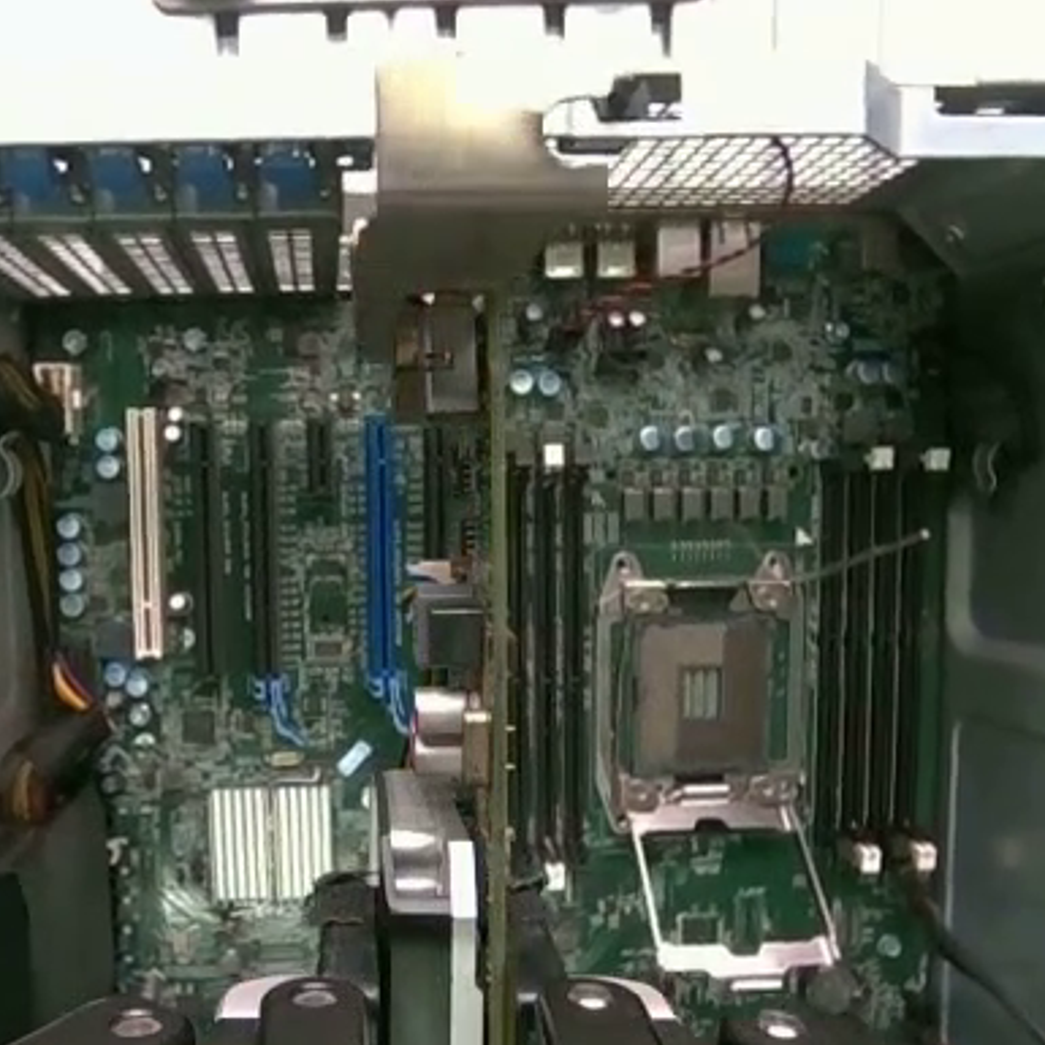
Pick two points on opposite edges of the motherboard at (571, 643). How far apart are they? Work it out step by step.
Actual size ≈ 30.3 cm
Edge pixels: (97, 672), (936, 622)
Apparent size = √((936 − 97)² + (672 − 622)²) = 840 px
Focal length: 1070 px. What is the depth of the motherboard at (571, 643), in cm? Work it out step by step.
Distance = focal length × actual size / apparent size = 1070 × 30.3 / 840 = 38.6 cm
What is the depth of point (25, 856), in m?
0.282
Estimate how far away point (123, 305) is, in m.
0.369
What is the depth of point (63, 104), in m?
0.220
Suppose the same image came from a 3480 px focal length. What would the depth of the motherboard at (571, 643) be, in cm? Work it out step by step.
Distance = focal length × actual size / apparent size = 3480 × 30.3 / 840 = 125.5 cm
